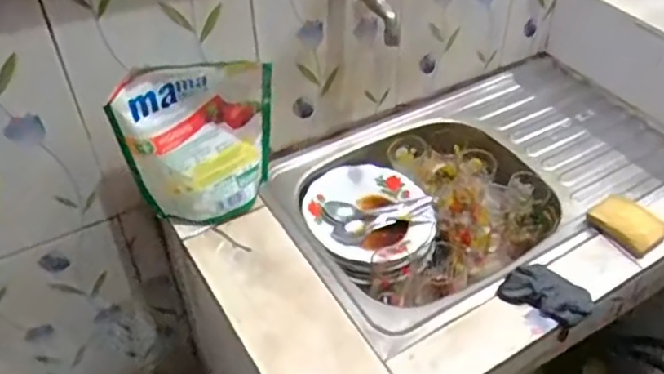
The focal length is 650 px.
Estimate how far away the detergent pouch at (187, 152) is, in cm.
87.5
